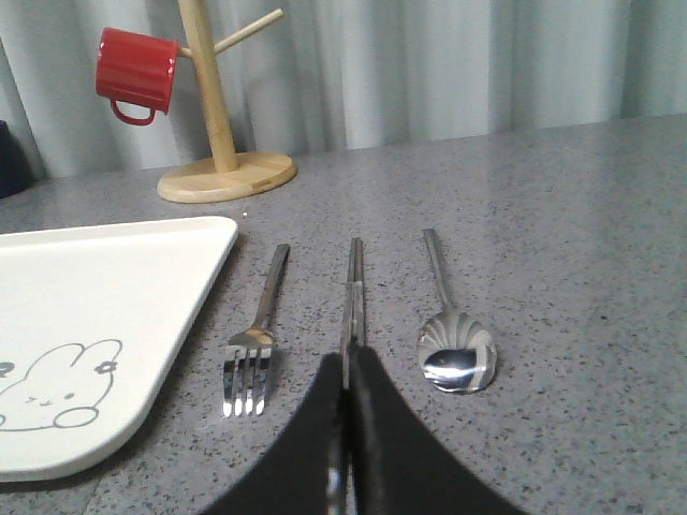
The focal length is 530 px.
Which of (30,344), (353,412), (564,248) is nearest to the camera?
(353,412)

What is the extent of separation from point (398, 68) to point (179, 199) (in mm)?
297

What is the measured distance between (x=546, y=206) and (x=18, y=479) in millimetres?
384

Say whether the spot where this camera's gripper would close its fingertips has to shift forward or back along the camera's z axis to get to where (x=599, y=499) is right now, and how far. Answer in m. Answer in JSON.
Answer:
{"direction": "forward", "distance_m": 0.068}

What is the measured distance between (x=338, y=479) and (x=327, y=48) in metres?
0.61

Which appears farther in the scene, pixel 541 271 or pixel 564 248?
pixel 564 248

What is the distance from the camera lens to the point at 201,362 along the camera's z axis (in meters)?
0.28

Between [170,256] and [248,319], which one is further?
[170,256]

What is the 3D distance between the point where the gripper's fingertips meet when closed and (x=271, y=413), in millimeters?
137

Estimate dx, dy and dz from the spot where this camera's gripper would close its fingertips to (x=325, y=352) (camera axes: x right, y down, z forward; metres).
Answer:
(-0.011, 0.025, 0.162)

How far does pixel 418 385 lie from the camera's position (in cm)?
24.8

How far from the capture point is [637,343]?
25.9 centimetres

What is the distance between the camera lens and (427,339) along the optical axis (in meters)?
0.27

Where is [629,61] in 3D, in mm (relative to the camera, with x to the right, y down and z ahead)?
(339, -215, 624)

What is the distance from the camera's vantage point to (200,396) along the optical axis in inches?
10.13

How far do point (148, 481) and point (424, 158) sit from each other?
45.2 cm

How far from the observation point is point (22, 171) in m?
0.64

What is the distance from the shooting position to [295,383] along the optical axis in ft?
0.85

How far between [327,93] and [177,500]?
0.53m

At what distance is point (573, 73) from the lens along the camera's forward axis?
0.62 metres

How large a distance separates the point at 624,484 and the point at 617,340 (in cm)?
9.0

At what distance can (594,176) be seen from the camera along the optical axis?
47.6 cm

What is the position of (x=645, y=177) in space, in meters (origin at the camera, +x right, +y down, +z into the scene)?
(0.263, -0.058, 0.459)

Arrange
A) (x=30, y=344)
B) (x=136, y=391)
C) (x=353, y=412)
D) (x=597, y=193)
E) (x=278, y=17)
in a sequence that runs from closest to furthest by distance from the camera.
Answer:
(x=353, y=412) < (x=136, y=391) < (x=30, y=344) < (x=597, y=193) < (x=278, y=17)

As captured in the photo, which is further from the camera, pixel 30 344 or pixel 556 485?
pixel 30 344

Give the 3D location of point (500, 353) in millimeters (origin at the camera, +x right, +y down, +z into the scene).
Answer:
(80, 54, 263)

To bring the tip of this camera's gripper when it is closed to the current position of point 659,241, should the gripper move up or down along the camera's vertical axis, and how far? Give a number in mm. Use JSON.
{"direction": "up", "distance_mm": 34}
